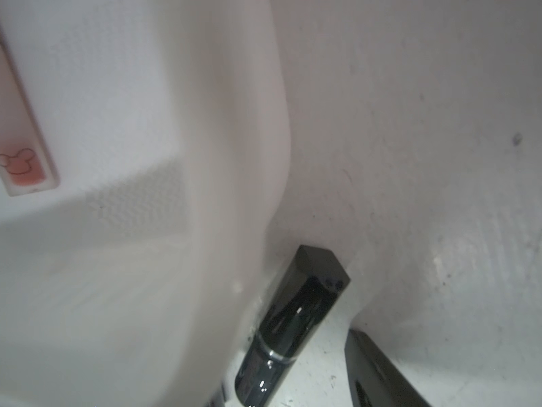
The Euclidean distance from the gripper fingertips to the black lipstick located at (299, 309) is 2.3 cm.
